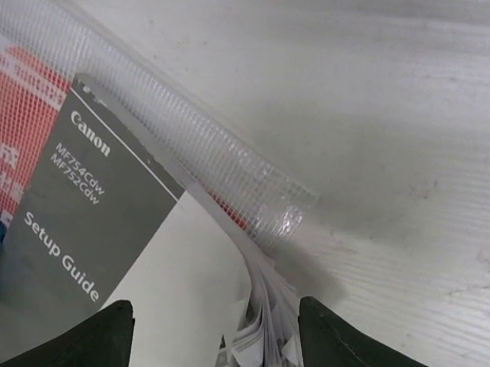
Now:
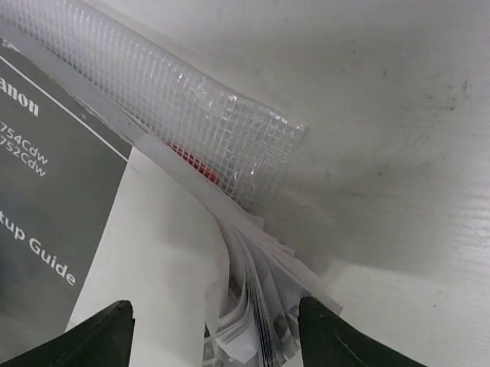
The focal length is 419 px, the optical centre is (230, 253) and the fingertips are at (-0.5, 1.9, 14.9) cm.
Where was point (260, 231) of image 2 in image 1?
[273, 270]
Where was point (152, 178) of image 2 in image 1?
[195, 217]
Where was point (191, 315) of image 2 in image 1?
[209, 331]
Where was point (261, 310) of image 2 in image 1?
[269, 329]
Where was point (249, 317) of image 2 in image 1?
[261, 332]
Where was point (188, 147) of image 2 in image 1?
[226, 197]
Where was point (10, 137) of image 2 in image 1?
[75, 169]
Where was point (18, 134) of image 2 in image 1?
[83, 167]
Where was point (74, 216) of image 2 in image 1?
[114, 240]
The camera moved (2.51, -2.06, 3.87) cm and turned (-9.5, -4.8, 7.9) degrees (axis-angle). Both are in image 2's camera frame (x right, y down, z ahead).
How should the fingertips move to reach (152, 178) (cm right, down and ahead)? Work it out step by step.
In image 1: (195, 217)
Lens distortion: small
Without the rotation = (195, 217) rotated by (9.5, 4.8, -7.9) degrees = (220, 149)
Parallax in x = 220 - 152 = 68 px
Pixels from centre = 220 - 230 = -10 px
Depth = (focal length × move right - pixels from centre × move ahead) / parallax = (419 × 2.51 - (-10) × 3.87) / 68 = (1051.69 - (-38.7)) / 68 = 1090.39 / 68 = 16.0 cm
Right of the camera = (x - centre x) × depth / focal length = (152 - 230) × 16.0 / 419 = -3.0 cm
Down from the camera = (y - centre y) × depth / focal length = (178 - 253) × 16.0 / 419 = -2.9 cm
From the fingertips = (right, down, depth) - fingertips = (-3.0, -2.9, 16.0) - (-0.5, 1.9, 14.9) = (-2.5, -4.8, 1.1) cm
Between the fingers? no
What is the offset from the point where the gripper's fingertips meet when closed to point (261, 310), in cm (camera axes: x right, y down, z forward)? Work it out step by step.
In image 1: (269, 329)
Lens distortion: small
Without the rotation = (269, 329) rotated by (9.5, 4.8, -7.9) degrees = (309, 251)
Parallax in y = 251 - 310 = -59 px
Pixels from centre = 251 - 253 = -2 px
Depth = (focal length × move down - pixels from centre × move ahead) / parallax = (419 × (-2.06) - (-2) × 3.87) / (-59) = (-863.14 - (-7.74)) / (-59) = -855.4 / (-59) = 14.5 cm
Right of the camera = (x - centre x) × depth / focal length = (261 - 230) × 14.5 / 419 = 1.1 cm
Down from the camera = (y - centre y) × depth / focal length = (310 - 253) × 14.5 / 419 = 2.0 cm
From the fingertips = (right, down, depth) - fingertips = (1.1, 2.0, 14.5) - (-0.5, 1.9, 14.9) = (1.6, 0.1, -0.4) cm
Between the fingers? yes
